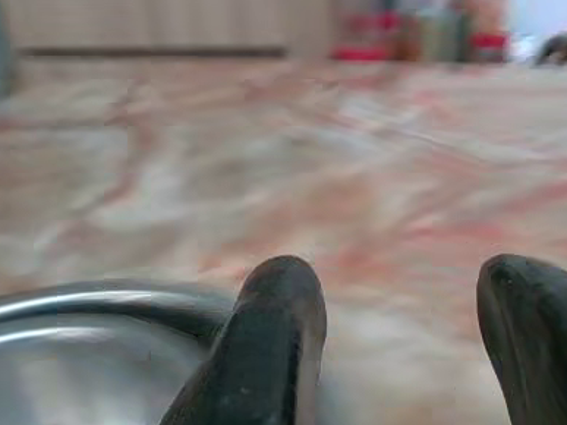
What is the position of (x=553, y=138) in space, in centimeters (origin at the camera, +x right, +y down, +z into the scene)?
(21.8, -6.0, 46.4)

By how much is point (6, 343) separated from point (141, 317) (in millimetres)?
38

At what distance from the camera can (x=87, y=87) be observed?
792mm

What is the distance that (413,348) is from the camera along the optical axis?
0.784 ft

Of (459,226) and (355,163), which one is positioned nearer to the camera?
(459,226)

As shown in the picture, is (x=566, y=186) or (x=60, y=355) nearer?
(x=60, y=355)

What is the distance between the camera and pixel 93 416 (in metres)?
0.17

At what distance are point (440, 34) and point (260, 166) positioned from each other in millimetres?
832

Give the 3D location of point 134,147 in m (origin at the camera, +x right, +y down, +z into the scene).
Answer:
(-0.124, -0.053, 0.505)

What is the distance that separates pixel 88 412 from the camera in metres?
0.17

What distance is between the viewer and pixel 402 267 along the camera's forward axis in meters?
0.30

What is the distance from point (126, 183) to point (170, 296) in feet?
0.85

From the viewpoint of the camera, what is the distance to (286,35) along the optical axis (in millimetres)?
972

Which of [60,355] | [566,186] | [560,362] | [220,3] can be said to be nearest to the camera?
[560,362]

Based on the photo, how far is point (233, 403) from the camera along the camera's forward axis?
2.41 inches

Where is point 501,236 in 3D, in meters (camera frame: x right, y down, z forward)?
(0.121, 0.014, 0.320)

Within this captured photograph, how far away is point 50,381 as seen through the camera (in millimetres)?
176

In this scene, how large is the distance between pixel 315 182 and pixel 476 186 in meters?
0.11

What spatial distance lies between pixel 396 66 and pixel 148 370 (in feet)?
2.11

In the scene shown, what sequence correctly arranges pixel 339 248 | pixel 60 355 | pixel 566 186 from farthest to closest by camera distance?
pixel 566 186 > pixel 339 248 > pixel 60 355

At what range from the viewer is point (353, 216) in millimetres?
358

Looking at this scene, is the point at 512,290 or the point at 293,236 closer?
the point at 512,290

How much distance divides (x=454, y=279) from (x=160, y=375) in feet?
0.54
